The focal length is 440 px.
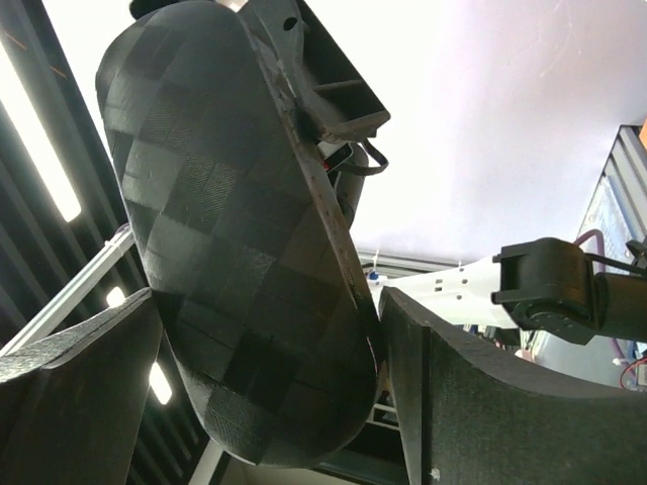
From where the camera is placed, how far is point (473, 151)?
704mm

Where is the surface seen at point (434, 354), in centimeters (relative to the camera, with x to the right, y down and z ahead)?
(2.4, 2.5, 9.9)

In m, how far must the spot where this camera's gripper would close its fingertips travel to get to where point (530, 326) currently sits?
0.375

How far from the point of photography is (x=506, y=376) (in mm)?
76

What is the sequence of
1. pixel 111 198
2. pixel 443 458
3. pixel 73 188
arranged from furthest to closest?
pixel 111 198
pixel 73 188
pixel 443 458

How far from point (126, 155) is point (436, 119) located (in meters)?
0.628

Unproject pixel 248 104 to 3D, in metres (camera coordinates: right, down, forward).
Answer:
(-0.021, -0.039, 0.120)

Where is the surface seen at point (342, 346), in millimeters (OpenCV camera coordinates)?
(5, 28, 118)

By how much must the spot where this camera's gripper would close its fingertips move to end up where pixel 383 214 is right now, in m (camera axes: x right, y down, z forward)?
(0.129, -0.071, 0.678)

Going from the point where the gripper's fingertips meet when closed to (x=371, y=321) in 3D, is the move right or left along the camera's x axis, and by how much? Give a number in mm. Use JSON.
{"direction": "right", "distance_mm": 32}

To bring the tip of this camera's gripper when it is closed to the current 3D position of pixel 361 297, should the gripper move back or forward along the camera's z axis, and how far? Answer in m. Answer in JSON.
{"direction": "back", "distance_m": 0.020}

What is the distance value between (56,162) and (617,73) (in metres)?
2.331

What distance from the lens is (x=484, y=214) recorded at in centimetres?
77.3

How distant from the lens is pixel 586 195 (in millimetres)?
708

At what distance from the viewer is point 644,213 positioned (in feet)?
1.746

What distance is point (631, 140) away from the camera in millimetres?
602

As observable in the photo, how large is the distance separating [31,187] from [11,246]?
1.018 feet

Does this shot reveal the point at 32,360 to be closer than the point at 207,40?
Yes

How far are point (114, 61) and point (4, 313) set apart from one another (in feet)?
8.141

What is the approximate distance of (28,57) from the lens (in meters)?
1.960

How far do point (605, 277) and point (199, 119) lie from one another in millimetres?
438

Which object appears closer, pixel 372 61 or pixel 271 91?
pixel 271 91

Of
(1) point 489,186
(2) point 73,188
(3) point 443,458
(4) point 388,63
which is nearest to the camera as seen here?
(3) point 443,458

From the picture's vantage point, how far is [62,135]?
7.163ft

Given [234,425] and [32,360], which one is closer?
[32,360]

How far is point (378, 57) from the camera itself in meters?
0.645

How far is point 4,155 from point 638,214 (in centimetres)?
244.4
